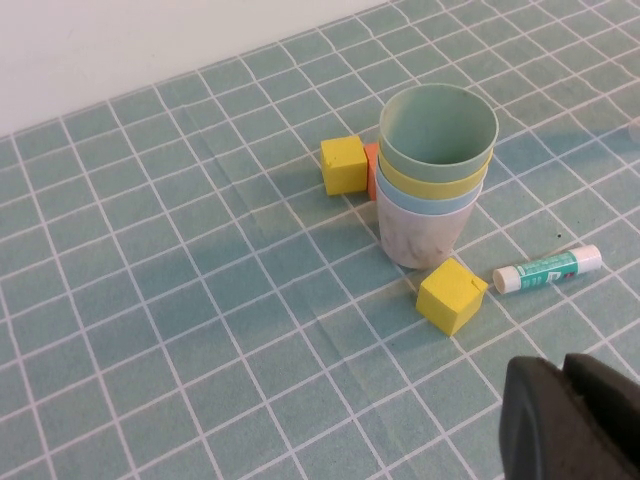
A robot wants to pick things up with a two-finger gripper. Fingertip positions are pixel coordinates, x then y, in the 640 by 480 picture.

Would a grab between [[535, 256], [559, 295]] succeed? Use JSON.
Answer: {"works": true}

